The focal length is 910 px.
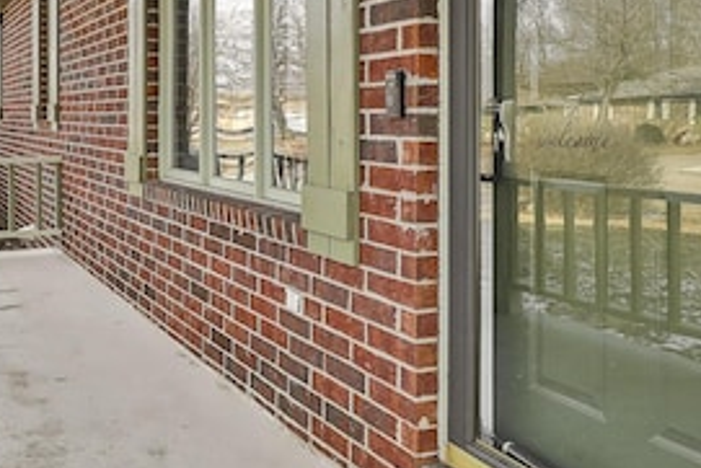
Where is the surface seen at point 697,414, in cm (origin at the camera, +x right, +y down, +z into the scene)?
(68, 35, 196)

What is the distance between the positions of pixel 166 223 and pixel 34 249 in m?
3.05

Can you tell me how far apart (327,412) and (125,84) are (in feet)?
9.46

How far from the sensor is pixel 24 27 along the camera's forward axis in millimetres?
8637

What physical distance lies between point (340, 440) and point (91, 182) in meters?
3.57

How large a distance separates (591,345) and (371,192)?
82 cm

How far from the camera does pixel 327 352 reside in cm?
306

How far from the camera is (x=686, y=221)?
1918 mm

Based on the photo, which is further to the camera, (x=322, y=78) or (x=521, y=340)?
(x=322, y=78)

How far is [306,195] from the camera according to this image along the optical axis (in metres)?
2.99

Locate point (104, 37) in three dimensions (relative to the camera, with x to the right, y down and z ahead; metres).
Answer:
(-1.60, -1.27, 5.67)

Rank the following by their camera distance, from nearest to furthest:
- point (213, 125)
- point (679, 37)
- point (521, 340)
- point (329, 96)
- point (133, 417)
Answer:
point (679, 37) → point (521, 340) → point (329, 96) → point (133, 417) → point (213, 125)

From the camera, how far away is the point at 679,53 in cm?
189

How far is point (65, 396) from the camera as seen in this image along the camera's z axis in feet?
11.9

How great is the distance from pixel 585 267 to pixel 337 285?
991 mm

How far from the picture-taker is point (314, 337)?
3131 millimetres

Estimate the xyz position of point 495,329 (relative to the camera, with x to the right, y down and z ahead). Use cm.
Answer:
(37, 24, 247)

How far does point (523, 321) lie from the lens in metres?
2.38

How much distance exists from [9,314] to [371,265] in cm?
298

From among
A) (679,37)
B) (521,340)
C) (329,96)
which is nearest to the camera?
(679,37)

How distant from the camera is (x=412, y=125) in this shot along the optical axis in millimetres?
2539

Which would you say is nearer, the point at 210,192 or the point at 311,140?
the point at 311,140
